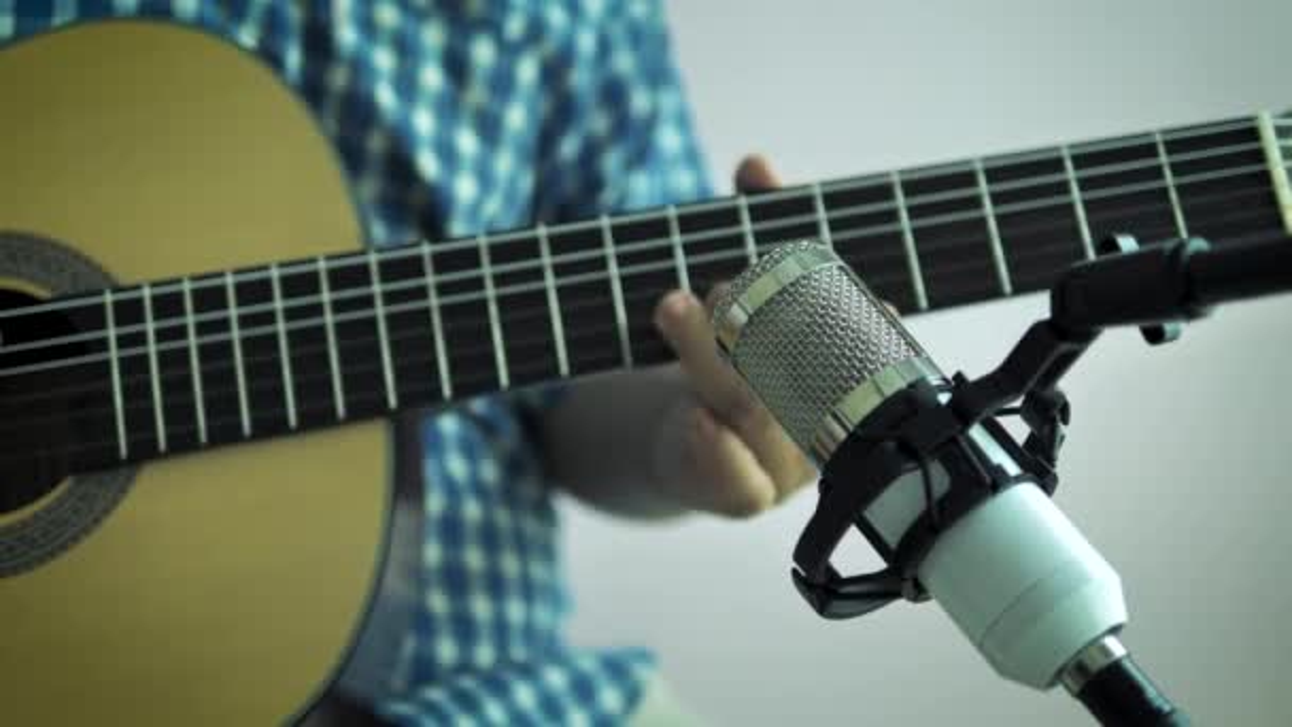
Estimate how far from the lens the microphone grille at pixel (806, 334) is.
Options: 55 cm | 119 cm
55 cm

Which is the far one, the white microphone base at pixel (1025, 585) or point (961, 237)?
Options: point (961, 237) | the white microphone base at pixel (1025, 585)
point (961, 237)

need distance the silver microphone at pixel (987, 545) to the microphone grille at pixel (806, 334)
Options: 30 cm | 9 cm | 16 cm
9 cm

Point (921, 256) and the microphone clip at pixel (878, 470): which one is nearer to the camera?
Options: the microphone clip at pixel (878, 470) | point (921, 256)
the microphone clip at pixel (878, 470)

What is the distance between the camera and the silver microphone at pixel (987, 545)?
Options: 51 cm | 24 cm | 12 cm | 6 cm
51 cm

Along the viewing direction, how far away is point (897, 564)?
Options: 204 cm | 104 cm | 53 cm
53 cm

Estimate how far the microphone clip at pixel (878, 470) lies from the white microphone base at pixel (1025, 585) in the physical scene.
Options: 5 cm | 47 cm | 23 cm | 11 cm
5 cm

